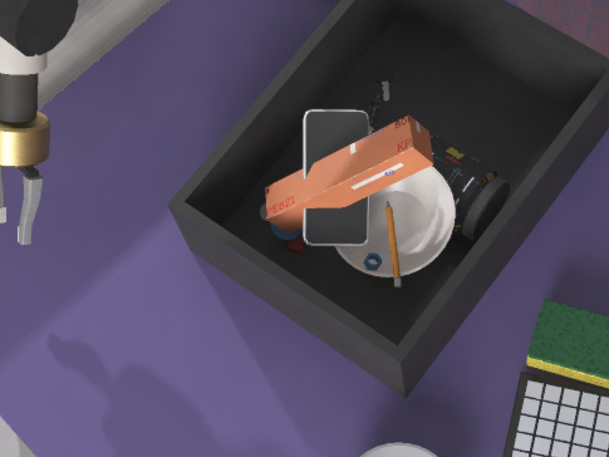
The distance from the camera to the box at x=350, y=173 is 131 cm.
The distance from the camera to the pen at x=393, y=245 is 134 cm.
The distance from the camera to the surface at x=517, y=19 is 140 cm.
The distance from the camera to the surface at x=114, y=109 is 155 cm.
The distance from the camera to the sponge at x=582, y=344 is 133 cm.
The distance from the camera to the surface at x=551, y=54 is 141 cm.
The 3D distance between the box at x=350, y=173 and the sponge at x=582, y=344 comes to 30 cm.
